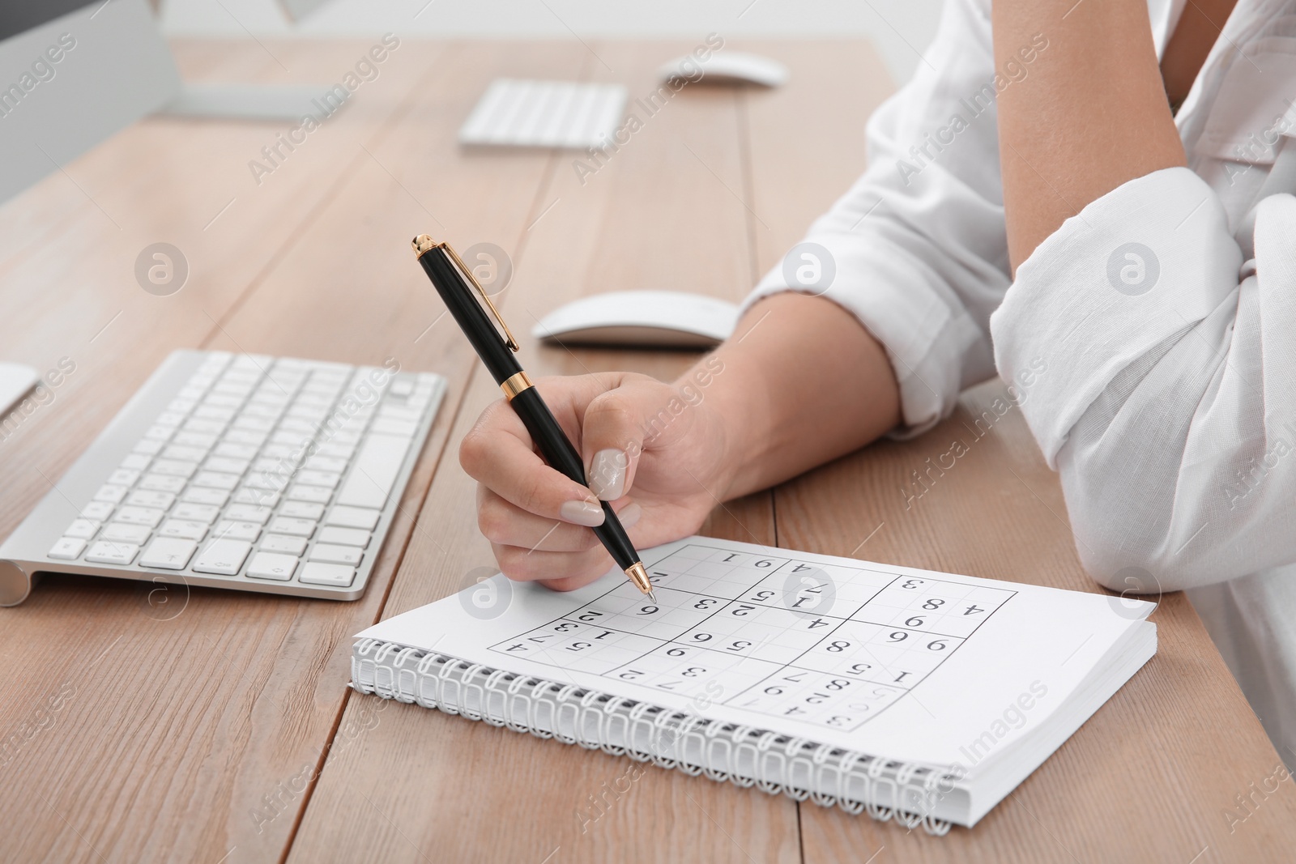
By my estimate, the notebook located at (779, 673) is 37.3 centimetres from the camera.
The distance between the camera and the white keyboard located at (544, 114) comes out to 84.8 centimetres.
From the lens, the white computer mouse located at (641, 320) is about 56.4 centimetres away.
In this image, the depth of the monitor stand located at (250, 101) is roughly 87.7 centimetres.
The camera is separated from the spot at (769, 483) by 47.4 centimetres.
